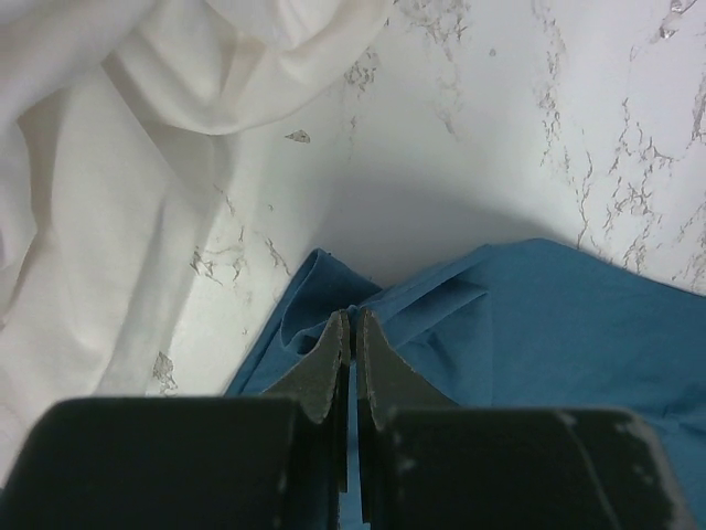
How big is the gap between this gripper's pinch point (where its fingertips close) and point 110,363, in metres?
0.09

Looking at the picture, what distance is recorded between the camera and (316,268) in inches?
8.73

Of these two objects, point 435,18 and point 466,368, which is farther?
point 466,368

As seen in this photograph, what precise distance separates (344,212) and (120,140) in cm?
11.4

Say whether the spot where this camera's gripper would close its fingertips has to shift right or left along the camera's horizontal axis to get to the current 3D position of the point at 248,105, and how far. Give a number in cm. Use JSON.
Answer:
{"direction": "left", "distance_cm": 4.0}

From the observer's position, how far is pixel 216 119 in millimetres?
156

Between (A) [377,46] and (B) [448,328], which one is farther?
(B) [448,328]

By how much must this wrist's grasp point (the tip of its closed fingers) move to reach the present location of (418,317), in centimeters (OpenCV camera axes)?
(3.4, 1.0, 9.0)

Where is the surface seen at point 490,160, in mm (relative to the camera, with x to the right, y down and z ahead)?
(70, -56, 230)

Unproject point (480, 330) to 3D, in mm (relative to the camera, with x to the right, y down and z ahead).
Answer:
(74, 39, 266)

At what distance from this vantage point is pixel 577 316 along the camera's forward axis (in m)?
0.28

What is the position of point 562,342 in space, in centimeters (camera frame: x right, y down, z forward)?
(13.4, 5.1, 28.5)

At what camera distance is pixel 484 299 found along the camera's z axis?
259mm

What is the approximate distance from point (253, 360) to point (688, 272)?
0.29 m

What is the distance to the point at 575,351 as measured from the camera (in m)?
0.29

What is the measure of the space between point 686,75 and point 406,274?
18.9cm

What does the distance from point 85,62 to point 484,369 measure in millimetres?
251

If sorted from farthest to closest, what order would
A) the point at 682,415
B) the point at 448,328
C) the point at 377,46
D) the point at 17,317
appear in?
the point at 682,415, the point at 448,328, the point at 377,46, the point at 17,317

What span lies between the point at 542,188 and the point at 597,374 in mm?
145

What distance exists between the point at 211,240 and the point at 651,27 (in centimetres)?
25.2

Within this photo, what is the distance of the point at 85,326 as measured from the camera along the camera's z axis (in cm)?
14.6

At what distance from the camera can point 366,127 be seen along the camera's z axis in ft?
0.69

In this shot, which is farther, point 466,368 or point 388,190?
point 466,368

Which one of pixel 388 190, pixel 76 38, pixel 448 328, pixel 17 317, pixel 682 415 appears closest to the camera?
pixel 76 38

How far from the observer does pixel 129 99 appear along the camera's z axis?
0.444 ft

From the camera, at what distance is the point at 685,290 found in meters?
0.29

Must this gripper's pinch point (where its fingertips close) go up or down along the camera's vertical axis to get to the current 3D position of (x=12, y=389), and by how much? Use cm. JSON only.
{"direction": "down", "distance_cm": 2.5}
